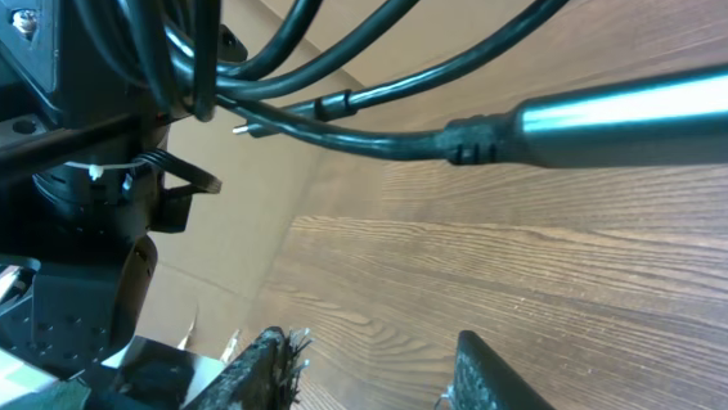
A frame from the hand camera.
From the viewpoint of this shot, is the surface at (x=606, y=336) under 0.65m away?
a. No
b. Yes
b
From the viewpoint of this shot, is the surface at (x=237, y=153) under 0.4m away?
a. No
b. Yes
a
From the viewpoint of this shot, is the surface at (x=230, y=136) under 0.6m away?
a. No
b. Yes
a
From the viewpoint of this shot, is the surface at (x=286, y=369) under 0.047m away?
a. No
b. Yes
a
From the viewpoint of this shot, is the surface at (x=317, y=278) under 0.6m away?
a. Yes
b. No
b
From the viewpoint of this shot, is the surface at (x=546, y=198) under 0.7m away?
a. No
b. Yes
b
